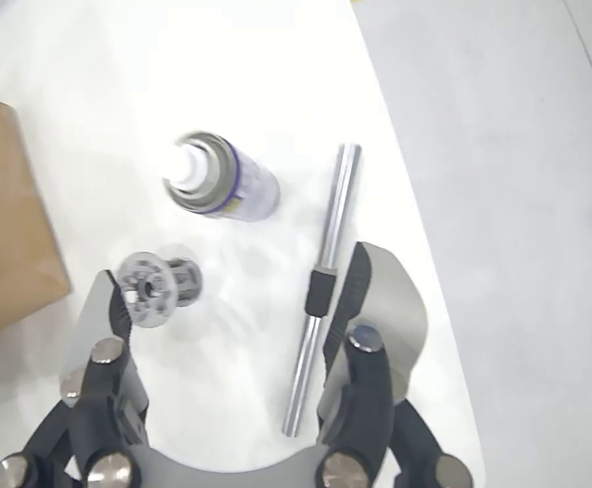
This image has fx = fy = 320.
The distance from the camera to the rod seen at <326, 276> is 23 cm.
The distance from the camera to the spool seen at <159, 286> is 23 cm.
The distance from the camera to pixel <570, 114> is 76 cm.
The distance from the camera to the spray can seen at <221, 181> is 17 cm.
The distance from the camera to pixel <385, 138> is 24 cm.
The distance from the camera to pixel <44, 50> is 30 cm.
